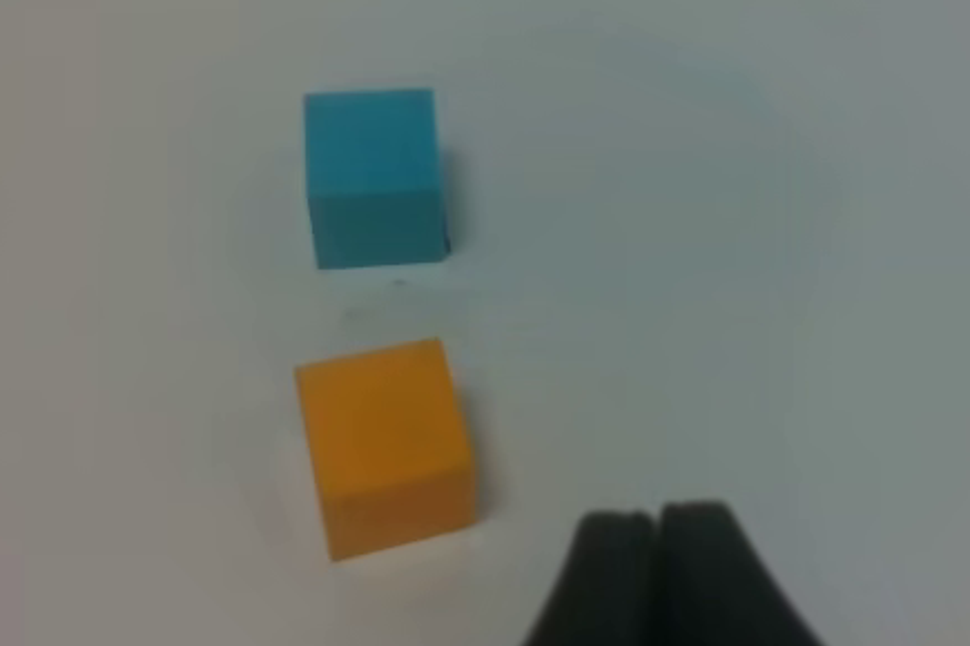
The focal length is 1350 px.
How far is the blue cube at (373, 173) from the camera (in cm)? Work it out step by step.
Real size ≈ 5.5 cm
Endpoints: (368, 92), (380, 263)
Size in the image = √((380 − 368)² + (263 − 92)²) = 171 px
Depth = focal length × real size / size in the image = 1350 × 5.5 / 171 = 43.4 cm
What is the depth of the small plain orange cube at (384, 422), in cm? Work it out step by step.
Real size ≈ 5.3 cm
Endpoints: (370, 352), (408, 539)
Size in the image = √((408 − 370)² + (539 − 352)²) = 191 px
Depth = focal length × real size / size in the image = 1350 × 5.3 / 191 = 37.5 cm
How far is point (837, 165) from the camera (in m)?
0.486
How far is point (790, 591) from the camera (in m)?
0.383
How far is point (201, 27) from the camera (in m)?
0.499
